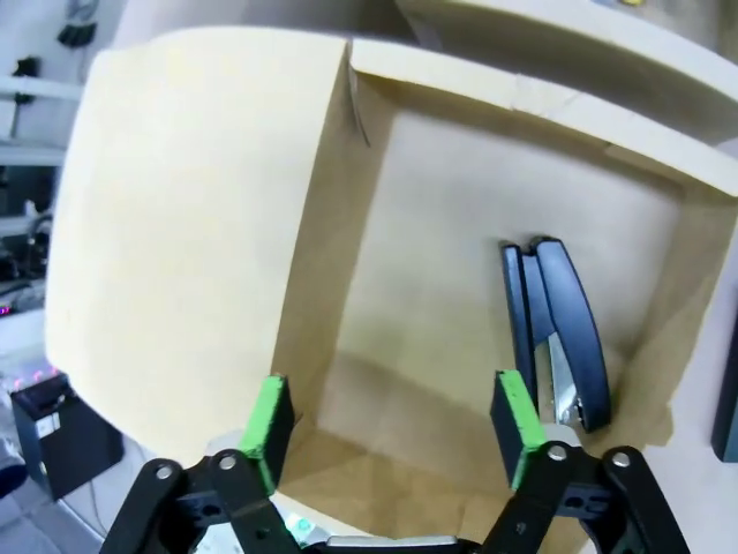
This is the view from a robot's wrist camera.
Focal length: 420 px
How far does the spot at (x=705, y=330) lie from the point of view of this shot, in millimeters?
202 millimeters.
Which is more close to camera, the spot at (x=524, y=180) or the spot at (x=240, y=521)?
The spot at (x=240, y=521).
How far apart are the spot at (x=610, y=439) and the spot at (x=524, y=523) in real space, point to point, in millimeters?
169 millimeters.
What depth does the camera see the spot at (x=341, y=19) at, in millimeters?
239 millimeters.
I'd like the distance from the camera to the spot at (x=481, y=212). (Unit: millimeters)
235 millimeters.
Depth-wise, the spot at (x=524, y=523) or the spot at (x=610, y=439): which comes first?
The spot at (x=524, y=523).
